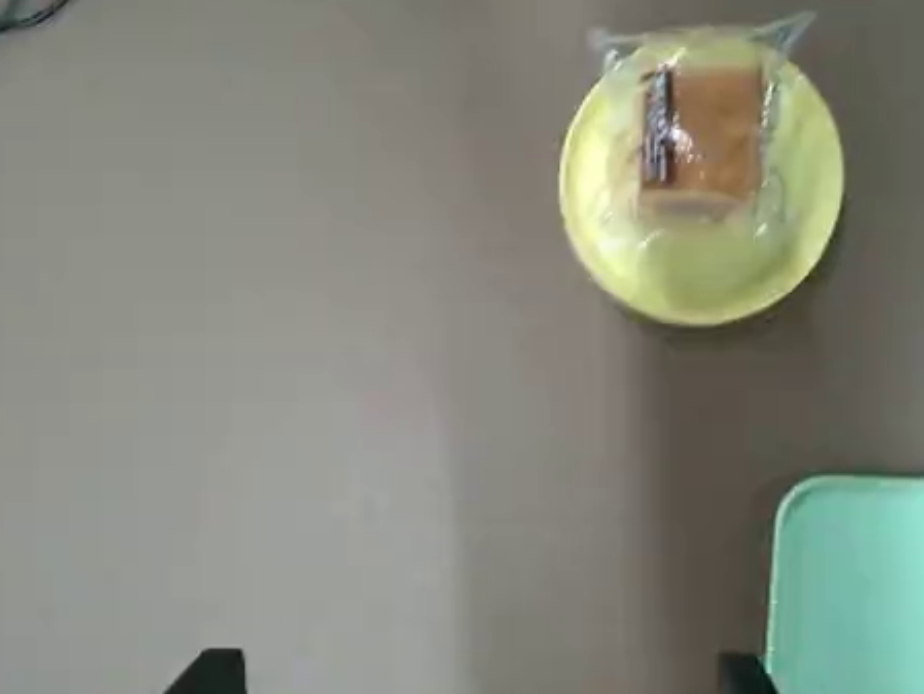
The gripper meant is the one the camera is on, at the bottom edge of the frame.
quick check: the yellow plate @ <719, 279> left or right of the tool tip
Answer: right
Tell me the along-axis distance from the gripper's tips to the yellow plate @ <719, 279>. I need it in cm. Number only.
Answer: 40.1
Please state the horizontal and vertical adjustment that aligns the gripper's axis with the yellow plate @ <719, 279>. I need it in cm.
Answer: right by 13.1, up by 8.6
